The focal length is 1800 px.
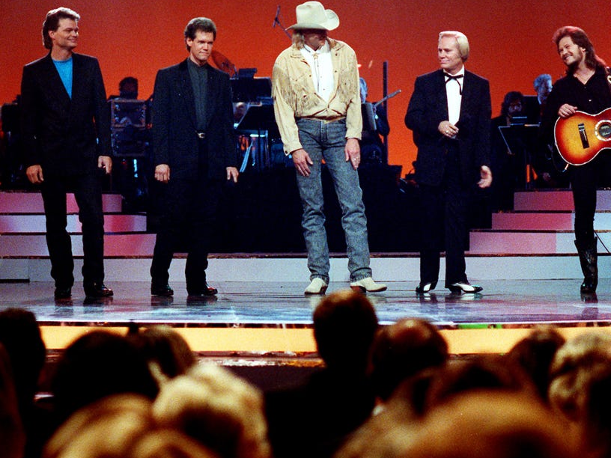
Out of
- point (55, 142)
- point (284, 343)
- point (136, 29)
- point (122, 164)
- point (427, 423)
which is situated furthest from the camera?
point (136, 29)

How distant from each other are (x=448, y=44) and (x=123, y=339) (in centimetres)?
738

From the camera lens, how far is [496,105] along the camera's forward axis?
76.7 ft

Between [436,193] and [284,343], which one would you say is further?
[436,193]

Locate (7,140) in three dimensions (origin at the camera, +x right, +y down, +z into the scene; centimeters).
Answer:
(-316, -94, 1922)

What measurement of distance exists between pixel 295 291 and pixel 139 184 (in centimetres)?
807

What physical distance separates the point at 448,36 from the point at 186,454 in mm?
9213

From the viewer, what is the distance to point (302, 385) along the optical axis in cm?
364

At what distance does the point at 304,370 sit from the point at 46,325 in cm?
112

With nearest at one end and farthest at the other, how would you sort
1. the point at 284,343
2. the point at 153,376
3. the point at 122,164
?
the point at 153,376, the point at 284,343, the point at 122,164

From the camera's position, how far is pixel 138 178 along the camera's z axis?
19.2 m

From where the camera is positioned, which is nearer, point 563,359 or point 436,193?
point 563,359

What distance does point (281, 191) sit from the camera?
15.4 meters

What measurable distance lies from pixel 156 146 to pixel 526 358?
21.5ft

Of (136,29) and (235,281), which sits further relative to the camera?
(136,29)

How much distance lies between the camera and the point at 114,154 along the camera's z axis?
17.8 m

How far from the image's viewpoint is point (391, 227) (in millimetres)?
15925

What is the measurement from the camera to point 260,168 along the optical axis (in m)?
18.5

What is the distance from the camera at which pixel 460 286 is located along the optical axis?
422 inches

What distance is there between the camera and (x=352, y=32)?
22.6 m

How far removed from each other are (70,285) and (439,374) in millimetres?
7837

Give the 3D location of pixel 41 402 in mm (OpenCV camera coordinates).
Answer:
(-751, 493, 5139)

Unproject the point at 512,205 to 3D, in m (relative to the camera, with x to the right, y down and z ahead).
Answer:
(1.97, -0.23, 17.14)
